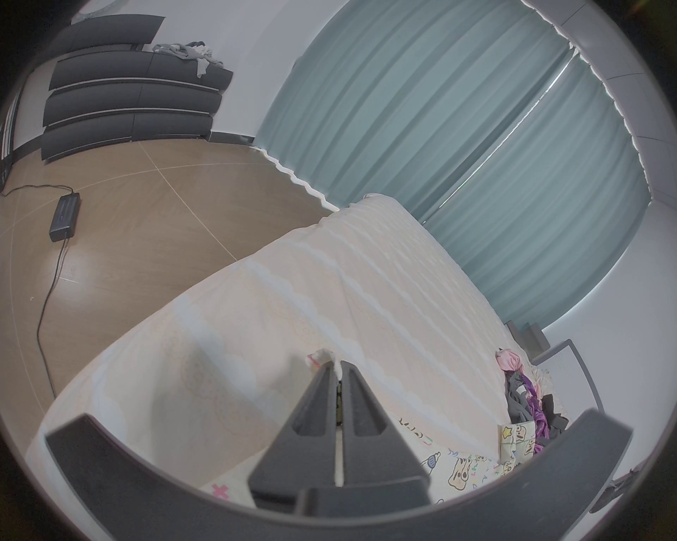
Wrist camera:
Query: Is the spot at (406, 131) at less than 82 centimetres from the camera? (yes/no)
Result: no
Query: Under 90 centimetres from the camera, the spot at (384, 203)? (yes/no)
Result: yes
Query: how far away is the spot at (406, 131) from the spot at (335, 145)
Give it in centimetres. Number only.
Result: 54.9
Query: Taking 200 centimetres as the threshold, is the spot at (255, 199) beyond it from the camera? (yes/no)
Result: no
